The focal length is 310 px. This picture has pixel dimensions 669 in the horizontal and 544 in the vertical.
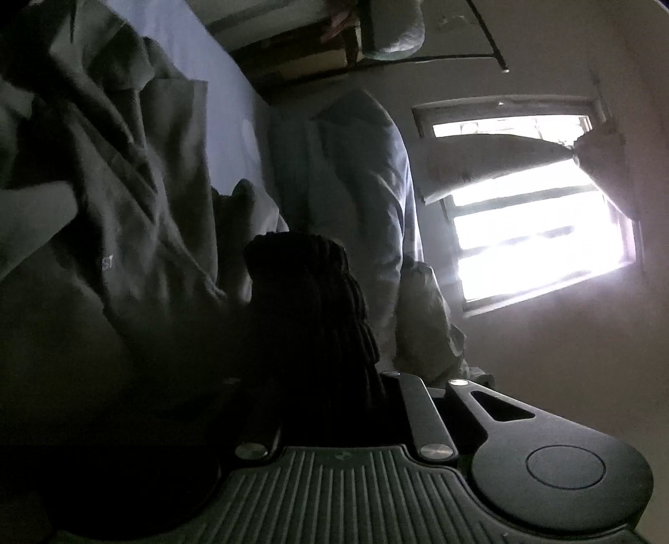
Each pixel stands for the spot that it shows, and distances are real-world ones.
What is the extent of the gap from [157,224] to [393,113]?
1224 millimetres

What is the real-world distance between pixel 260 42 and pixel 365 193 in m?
0.61

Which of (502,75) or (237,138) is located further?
(502,75)

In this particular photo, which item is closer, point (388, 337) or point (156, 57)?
point (156, 57)

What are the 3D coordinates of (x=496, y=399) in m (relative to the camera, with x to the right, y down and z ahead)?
(0.046, 0.034, 0.081)

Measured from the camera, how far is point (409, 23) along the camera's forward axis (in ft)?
1.96

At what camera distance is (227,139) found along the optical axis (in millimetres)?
396

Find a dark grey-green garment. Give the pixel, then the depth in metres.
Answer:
(125, 201), 0.124 metres

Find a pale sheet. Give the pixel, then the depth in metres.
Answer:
[188, 45], 0.277 metres

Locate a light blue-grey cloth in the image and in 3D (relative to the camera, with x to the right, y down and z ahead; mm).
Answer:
(351, 176), at (17, -240, 657)

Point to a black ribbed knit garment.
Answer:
(309, 301)

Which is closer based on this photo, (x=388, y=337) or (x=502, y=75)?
(x=388, y=337)

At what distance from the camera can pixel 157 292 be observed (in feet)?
0.48

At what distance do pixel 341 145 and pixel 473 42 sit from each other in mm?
896

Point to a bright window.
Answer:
[534, 234]

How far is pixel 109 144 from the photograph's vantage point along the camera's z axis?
0.11 m

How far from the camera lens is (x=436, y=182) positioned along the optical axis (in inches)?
42.95

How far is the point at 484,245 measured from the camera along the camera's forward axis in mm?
1333

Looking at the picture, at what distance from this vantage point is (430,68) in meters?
1.06

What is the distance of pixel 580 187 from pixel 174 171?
1.77 meters

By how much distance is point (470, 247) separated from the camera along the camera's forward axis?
1.34 metres

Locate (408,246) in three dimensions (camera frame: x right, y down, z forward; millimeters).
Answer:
(167, -101, 790)
